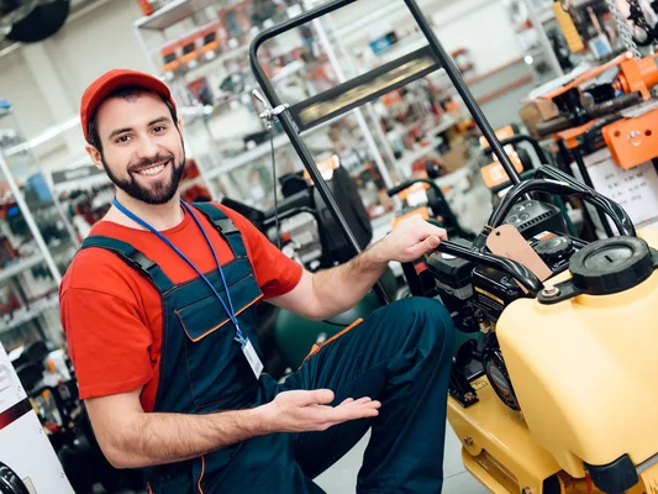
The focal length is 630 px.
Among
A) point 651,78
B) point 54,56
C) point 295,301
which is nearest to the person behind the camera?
point 295,301

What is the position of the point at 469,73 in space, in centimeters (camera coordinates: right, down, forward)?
(177, -219, 792)

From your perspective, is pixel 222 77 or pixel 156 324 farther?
pixel 222 77

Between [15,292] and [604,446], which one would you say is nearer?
[604,446]

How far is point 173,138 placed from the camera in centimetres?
162

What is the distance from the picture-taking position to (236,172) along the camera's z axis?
5.71 m

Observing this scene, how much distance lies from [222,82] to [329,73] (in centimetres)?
103

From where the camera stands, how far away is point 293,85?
547 centimetres

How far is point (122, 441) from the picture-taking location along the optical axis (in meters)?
1.29

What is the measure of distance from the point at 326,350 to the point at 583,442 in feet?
2.55

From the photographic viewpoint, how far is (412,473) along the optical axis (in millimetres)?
1471

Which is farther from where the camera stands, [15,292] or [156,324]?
[15,292]

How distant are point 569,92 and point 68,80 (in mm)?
8440

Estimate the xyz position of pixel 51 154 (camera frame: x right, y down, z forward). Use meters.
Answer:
(-4.23, -1.40, 9.59)

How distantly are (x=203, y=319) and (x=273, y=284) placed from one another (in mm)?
401

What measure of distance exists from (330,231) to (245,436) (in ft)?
6.79

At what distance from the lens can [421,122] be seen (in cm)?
661

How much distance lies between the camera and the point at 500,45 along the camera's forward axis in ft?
27.5

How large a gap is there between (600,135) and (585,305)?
1.58 m

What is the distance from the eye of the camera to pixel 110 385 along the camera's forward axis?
129cm

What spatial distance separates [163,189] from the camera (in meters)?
1.55

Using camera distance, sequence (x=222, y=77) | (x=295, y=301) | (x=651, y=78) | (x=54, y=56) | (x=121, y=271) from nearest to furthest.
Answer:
(x=121, y=271)
(x=295, y=301)
(x=651, y=78)
(x=222, y=77)
(x=54, y=56)

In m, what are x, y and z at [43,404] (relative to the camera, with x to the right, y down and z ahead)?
(-1.52, 0.84, 3.35)
